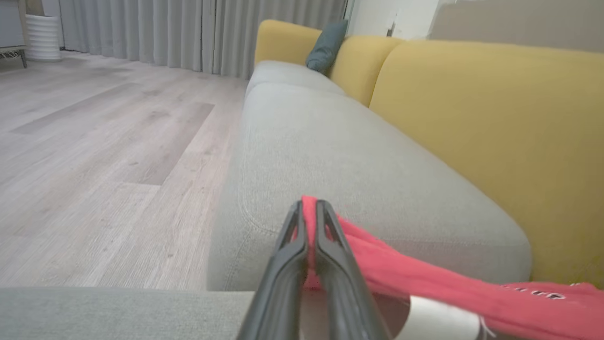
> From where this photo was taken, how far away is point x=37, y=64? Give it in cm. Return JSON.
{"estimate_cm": 225.0}
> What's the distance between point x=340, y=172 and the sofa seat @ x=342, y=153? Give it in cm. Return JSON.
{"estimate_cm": 8.8}
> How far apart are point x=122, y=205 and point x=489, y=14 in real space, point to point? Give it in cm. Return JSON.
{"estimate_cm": 156.7}
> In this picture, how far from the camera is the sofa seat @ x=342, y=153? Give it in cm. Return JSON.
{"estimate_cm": 54.6}
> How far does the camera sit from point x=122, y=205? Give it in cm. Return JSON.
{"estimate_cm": 82.8}
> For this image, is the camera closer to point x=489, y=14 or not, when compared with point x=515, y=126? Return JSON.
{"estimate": false}
